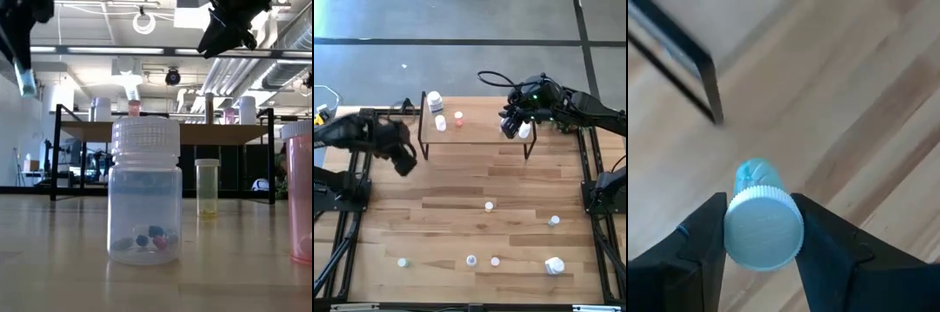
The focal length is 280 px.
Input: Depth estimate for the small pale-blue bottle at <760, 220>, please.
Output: ~8.6 cm.
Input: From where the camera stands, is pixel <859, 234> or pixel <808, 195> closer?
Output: Pixel <859, 234>.
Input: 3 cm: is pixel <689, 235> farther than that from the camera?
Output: Yes.
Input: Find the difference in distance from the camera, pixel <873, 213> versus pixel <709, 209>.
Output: ~25.9 cm.
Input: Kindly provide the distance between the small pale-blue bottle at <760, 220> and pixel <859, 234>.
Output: ~2.8 cm.
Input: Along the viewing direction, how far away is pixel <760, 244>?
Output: ~8.7 cm.
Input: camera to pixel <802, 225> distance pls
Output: ~8.9 cm.
